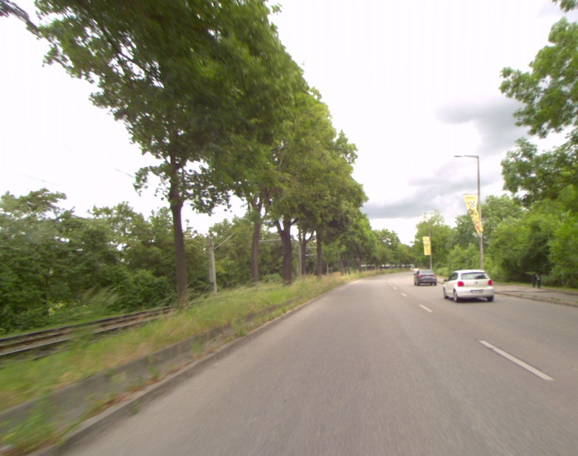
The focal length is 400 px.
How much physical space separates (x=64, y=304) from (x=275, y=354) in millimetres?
23541

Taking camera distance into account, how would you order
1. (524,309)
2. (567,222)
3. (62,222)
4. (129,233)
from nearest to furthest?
(524,309), (567,222), (62,222), (129,233)

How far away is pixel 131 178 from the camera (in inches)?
425

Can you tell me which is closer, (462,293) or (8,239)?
(462,293)

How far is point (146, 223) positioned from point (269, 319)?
1113 inches

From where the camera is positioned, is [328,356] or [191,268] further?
[191,268]

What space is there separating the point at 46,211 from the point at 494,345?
1071 inches

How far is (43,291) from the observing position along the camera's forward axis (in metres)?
24.4

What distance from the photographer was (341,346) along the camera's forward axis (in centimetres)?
842

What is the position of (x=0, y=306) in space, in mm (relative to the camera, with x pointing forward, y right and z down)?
(21266, -13565, 3933)

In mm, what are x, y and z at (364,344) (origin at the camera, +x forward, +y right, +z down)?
(8584, 1725, 2615)

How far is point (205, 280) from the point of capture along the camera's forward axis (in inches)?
1791

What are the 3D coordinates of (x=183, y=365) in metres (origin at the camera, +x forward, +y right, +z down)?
(6.73, -1.71, 2.29)

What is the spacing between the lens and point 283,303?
14.9 meters

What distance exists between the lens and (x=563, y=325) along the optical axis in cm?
910

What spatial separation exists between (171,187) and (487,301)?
13463 mm

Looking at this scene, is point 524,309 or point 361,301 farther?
point 361,301

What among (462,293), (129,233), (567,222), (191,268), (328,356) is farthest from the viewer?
(191,268)

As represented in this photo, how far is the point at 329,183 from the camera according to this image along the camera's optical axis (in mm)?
22679

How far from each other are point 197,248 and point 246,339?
117 feet

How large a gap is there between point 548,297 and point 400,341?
423 inches

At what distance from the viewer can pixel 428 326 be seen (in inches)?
399

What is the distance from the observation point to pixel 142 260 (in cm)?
3786
